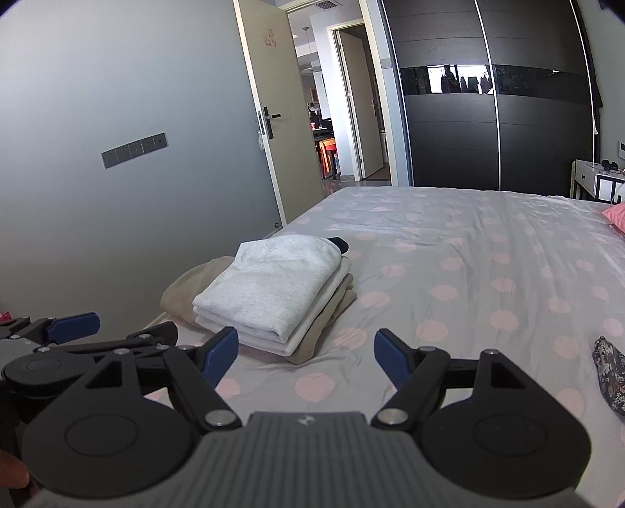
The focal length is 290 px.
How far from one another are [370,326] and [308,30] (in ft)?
13.568

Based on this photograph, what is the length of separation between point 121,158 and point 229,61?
1056 mm

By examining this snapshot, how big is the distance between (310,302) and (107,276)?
1306 mm

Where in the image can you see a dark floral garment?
(609,375)

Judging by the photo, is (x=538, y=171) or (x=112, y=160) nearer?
(x=112, y=160)

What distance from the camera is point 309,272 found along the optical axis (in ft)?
2.105

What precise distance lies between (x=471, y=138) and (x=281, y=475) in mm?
2562

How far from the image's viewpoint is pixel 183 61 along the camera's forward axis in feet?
4.592

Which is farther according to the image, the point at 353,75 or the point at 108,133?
the point at 353,75

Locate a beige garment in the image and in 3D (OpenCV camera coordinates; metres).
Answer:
(184,291), at (-0.362, 0.079, 0.802)

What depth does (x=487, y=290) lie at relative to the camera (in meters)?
0.660

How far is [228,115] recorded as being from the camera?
179.8 cm

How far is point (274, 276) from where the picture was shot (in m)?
0.626

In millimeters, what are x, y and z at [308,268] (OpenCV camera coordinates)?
(0, 8, 648)

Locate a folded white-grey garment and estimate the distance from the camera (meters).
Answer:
(270, 285), 0.602 meters

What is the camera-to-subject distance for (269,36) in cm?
186.1

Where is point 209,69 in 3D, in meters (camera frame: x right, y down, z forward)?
(-0.660, -1.307, 1.566)

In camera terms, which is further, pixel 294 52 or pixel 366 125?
pixel 366 125

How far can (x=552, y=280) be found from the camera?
0.613 metres

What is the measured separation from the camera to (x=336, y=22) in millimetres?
2701

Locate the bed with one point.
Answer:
[488, 250]
